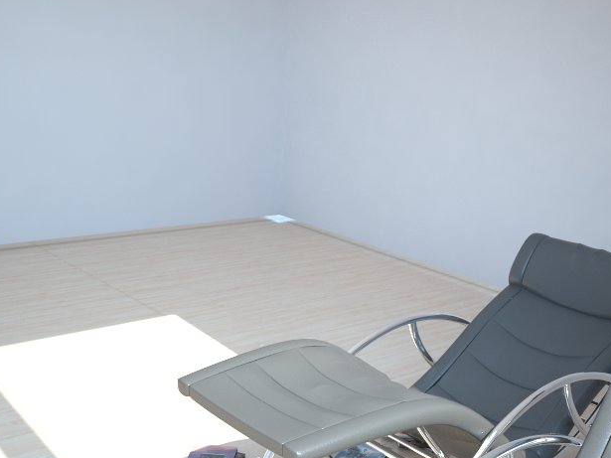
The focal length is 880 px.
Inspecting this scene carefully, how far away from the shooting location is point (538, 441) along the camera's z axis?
261 centimetres

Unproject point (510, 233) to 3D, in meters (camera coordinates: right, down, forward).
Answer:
(1.47, 0.04, 6.25)

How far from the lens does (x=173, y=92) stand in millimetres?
7383

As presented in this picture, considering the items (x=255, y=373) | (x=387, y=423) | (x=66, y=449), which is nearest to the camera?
(x=387, y=423)

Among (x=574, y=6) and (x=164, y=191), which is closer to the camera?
(x=574, y=6)

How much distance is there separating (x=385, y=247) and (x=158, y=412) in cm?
344

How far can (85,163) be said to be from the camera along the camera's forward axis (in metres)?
7.04

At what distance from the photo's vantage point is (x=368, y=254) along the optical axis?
7.25m

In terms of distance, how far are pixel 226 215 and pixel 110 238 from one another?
1.13 m

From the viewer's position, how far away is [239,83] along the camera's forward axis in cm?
777

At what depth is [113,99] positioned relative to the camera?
707cm

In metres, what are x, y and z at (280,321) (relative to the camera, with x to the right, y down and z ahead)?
(-0.15, 0.57, 5.52)

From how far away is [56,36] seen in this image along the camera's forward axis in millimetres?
6671

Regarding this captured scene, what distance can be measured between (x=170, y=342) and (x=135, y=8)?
3.10 metres

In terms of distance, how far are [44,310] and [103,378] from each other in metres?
1.14

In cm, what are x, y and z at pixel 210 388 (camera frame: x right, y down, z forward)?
(-29, 49, 279)

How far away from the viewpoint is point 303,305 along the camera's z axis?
19.2 ft

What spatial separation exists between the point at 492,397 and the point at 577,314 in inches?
21.6

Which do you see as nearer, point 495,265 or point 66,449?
point 66,449

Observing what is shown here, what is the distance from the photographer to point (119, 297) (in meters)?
5.82

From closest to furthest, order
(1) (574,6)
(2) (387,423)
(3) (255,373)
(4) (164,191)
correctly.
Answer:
(2) (387,423), (3) (255,373), (1) (574,6), (4) (164,191)

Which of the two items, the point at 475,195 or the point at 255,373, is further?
the point at 475,195

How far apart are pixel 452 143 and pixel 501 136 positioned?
0.47 m
